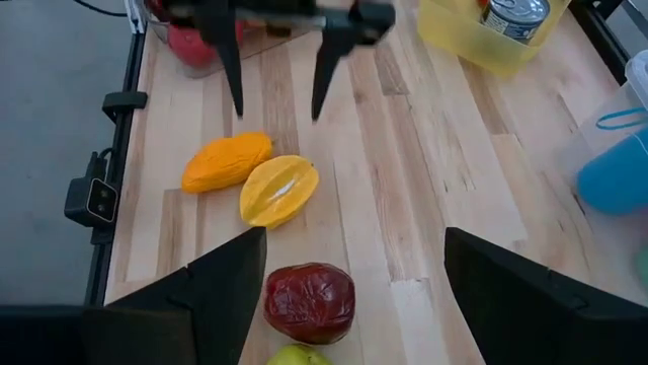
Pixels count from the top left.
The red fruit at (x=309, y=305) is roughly 0.084 meters across.
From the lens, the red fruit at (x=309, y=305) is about 0.296 meters away.
